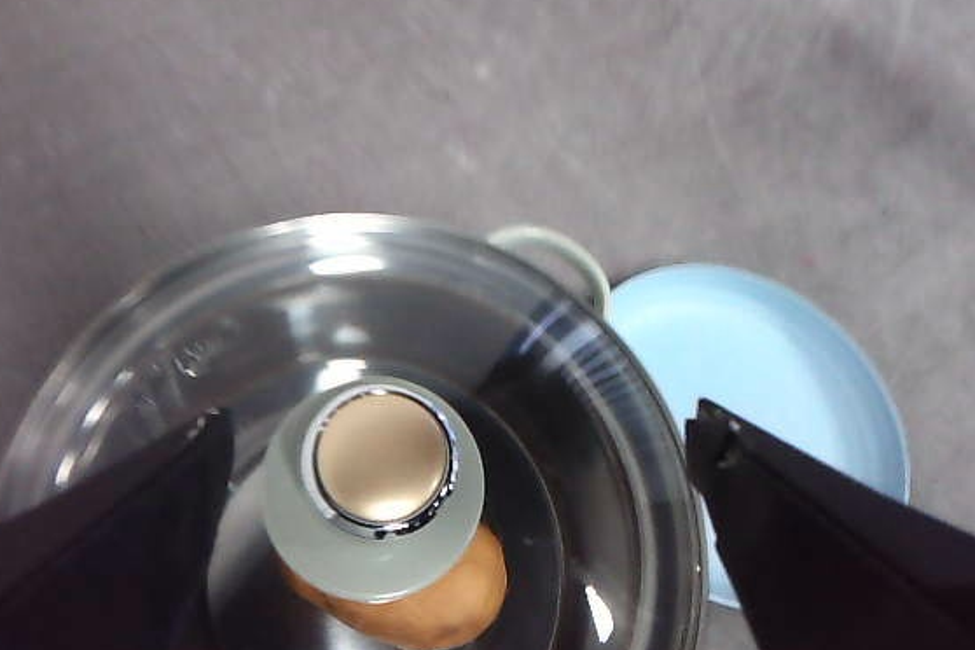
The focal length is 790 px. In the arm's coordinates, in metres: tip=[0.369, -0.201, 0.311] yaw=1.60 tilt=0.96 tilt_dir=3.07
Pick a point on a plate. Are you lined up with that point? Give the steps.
Plate: pixel (719, 332)
Going straight down, the gripper lands at: (404, 597)
Offset right in the image ≈ 0.205 m
Offset up in the image ≈ 0.197 m
Image right, in the arm's axes = (cos(yaw), sin(yaw)) = (cos(1.60), sin(1.60)) = (-0.029, 1.000)
Image up, in the arm's axes = (-sin(yaw), cos(yaw)) = (-1.000, -0.029)
Move = offset right · image right + offset up · image up = 0.205 · (-0.029, 1.000) + 0.197 · (-1.000, -0.029) = (-0.203, 0.199) m
Goal = tip + move = (0.369, -0.201) + (-0.203, 0.199) = (0.166, -0.002) m
Length of the move = √((-0.203)² + 0.199²) = 0.284 m
Lined up (within 0.02 m)? 0.284 ≥ 0.02, so no
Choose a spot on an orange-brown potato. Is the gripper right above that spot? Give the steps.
Orange-brown potato: pixel (451, 612)
Going straight down, the gripper lands at: (404, 597)
Offset right in the image ≈ 0.022 m
Offset up in the image ≈ 0.009 m
Image right, in the arm's axes = (cos(yaw), sin(yaw)) = (cos(1.60), sin(1.60)) = (-0.029, 1.000)
Image up, in the arm's axes = (-sin(yaw), cos(yaw)) = (-1.000, -0.029)
Move = offset right · image right + offset up · image up = 0.022 · (-0.029, 1.000) + 0.009 · (-1.000, -0.029) = (-0.010, 0.022) m
Goal = tip + move = (0.369, -0.201) + (-0.010, 0.022) = (0.359, -0.179) m
Length of the move = √((-0.010)² + 0.022²) = 0.024 m
Lined up (within 0.02 m)? 0.024 ≥ 0.02, so no
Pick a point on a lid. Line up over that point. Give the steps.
Lid: pixel (292, 311)
Going straight down, the gripper lands at: (404, 597)
Offset right in the image ≈ -0.048 m
Offset up in the image ≈ 0.122 m
Image right, in the arm's axes = (cos(yaw), sin(yaw)) = (cos(1.60), sin(1.60)) = (-0.029, 1.000)
Image up, in the arm's axes = (-sin(yaw), cos(yaw)) = (-1.000, -0.029)
Move = offset right · image right + offset up · image up = -0.048 · (-0.029, 1.000) + 0.122 · (-1.000, -0.029) = (-0.121, -0.052) m
Goal = tip + move = (0.369, -0.201) + (-0.121, -0.052) = (0.248, -0.253) m
Length of the move = √((-0.121)² + (-0.052)²) = 0.132 m
Lined up before moving (within 0.02 m)? 0.132 ≥ 0.02, so no
